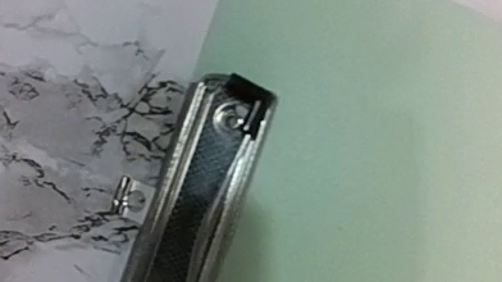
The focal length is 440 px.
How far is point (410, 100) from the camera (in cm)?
14.6
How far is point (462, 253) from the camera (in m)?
0.136
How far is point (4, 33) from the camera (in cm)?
16.2
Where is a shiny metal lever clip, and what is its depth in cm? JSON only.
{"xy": [192, 222], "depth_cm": 13.8}
